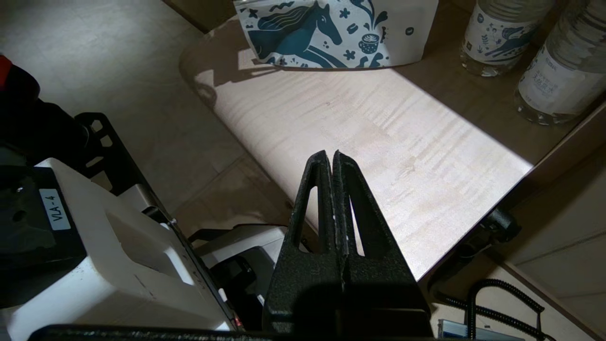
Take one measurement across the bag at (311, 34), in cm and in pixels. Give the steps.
Physical size ~ 22.8 cm
Edge pixels: (245, 34), (428, 34)
Size in the image = 428 - 245 = 183 px
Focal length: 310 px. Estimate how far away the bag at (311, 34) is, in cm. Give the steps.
Distance from the camera = focal length * physical size / size in the image = 310 * 22.8 / 183 = 38.6 cm
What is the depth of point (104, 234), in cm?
24.0
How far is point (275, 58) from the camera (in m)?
0.424
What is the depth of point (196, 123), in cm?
145.6
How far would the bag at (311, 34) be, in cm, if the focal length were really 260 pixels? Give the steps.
Distance from the camera = focal length * physical size / size in the image = 260 * 22.8 / 183 = 32.4 cm
